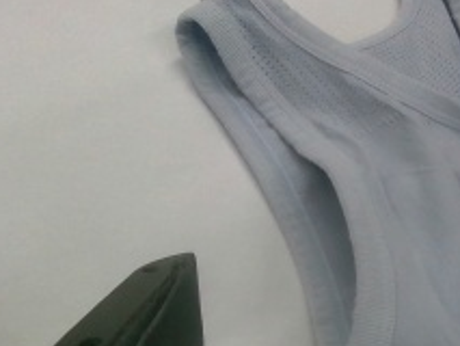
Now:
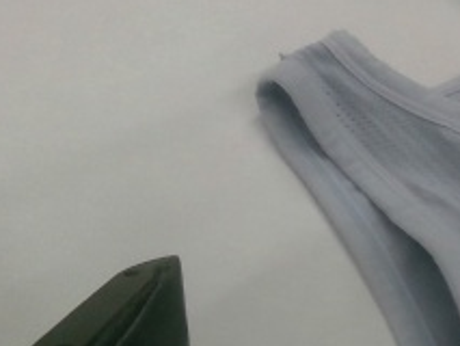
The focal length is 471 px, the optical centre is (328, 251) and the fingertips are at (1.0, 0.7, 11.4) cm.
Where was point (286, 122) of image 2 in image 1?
[203, 60]
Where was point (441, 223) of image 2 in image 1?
[340, 155]
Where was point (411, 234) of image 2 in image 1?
[315, 164]
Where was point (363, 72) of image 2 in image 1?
[277, 18]
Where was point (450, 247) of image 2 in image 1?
[346, 174]
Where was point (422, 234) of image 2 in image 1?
[324, 164]
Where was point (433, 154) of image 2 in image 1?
[337, 97]
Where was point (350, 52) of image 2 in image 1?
out of view
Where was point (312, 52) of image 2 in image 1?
out of view
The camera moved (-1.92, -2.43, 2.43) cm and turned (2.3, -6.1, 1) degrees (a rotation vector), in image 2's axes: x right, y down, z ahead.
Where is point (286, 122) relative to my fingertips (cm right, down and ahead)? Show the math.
Same point in image 1: (203, 60)
Lens distortion: small
With the camera's turn undone = (203, 60) rotated by (-2.3, 6.1, -1) degrees = (254, 87)
Shift in y = 87 - 122 = -35 px
Pixels from centre = 87 - 251 = -164 px
Depth = (focal length × move down - pixels from centre × move ahead) / shift = (471 × (-2.43) - (-164) × 2.43) / (-35) = (-1144.53 - (-398.52)) / (-35) = -746.01 / (-35) = 21.3 cm
Right of the camera = (x - centre x) × depth / focal length = (286 - 328) × 21.3 / 471 = -1.9 cm
Down from the camera = (y - centre y) × depth / focal length = (122 - 251) × 21.3 / 471 = -5.8 cm
From the fingertips = (right, down, depth) - fingertips = (-1.9, -5.8, 21.3) - (1.0, 0.7, 11.4) = (-2.9, -6.5, 9.9) cm
Between the fingers? no
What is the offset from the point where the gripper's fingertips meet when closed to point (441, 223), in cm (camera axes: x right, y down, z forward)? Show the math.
Same point in image 1: (340, 155)
Lens distortion: small
With the camera's turn undone = (340, 155) rotated by (-2.3, 6.1, -1) degrees = (389, 173)
Shift in x = 389 - 441 = -52 px
Pixels from centre = 389 - 328 = 61 px
Depth = (focal length × move right - pixels from centre × move ahead) / shift = (471 × (-1.92) - 61 × 2.43) / (-52) = (-904.32 - 148.23) / (-52) = -1052.55 / (-52) = 20.2 cm
Right of the camera = (x - centre x) × depth / focal length = (441 - 328) × 20.2 / 471 = 4.8 cm
Down from the camera = (y - centre y) × depth / focal length = (223 - 251) × 20.2 / 471 = -1.2 cm
From the fingertips = (right, down, depth) - fingertips = (4.8, -1.2, 20.2) - (1.0, 0.7, 11.4) = (3.8, -1.9, 8.8) cm
Between the fingers? no
